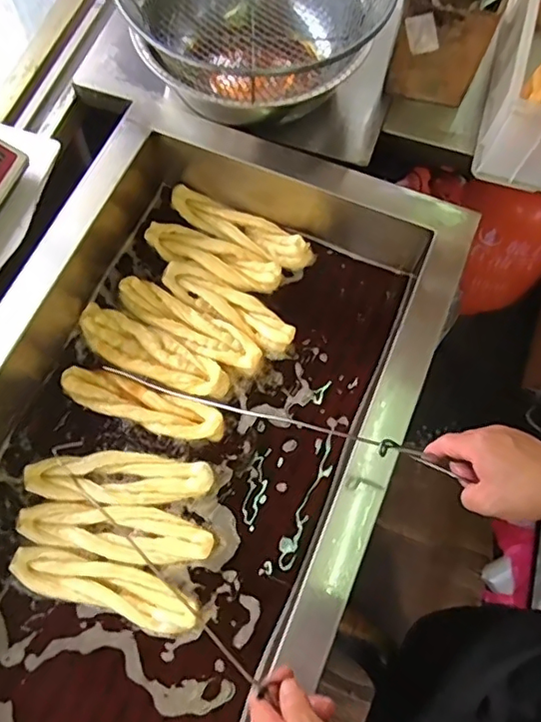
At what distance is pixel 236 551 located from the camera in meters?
0.74

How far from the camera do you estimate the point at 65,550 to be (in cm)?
72.3

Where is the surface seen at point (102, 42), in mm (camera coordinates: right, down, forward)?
(-290, -546, 963)

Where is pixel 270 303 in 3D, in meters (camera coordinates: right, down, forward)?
(-0.002, -0.092, 0.894)

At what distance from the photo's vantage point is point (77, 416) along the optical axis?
79.5 centimetres

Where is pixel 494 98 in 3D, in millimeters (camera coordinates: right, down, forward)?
(352, -414, 919)

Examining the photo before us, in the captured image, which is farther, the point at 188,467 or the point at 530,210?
the point at 530,210

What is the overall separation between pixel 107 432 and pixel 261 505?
0.797ft

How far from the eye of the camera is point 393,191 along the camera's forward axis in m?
0.82

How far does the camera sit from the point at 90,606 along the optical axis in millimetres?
704

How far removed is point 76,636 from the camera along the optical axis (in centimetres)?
69.3

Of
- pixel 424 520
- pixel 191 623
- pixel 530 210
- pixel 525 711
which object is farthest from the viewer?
pixel 424 520

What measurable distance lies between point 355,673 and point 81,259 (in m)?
1.07

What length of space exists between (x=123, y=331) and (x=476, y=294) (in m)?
0.96

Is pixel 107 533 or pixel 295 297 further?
pixel 295 297

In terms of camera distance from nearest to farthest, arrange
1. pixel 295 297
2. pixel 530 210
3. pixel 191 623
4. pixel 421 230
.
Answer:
pixel 191 623
pixel 421 230
pixel 295 297
pixel 530 210

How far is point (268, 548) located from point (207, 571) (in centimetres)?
8.8

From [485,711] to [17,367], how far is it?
2.403ft

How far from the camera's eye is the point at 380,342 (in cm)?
88.3

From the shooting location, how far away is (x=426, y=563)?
4.597 ft

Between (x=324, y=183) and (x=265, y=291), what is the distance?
0.595 feet

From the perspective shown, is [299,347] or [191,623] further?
[299,347]

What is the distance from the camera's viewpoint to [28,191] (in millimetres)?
844
